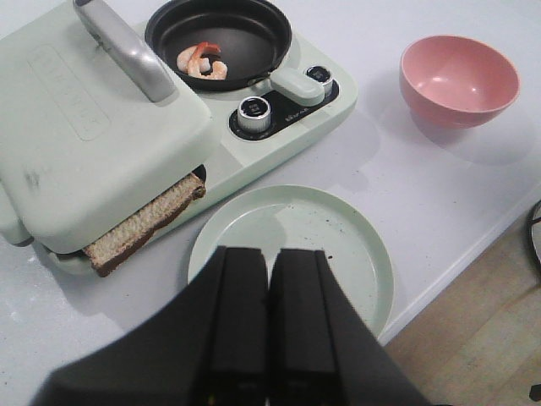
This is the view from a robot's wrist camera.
Between the pink bowl and the plate, the nearer to the camera turns out to be the plate.
The physical width of the pink bowl comes out to 13.6 centimetres.
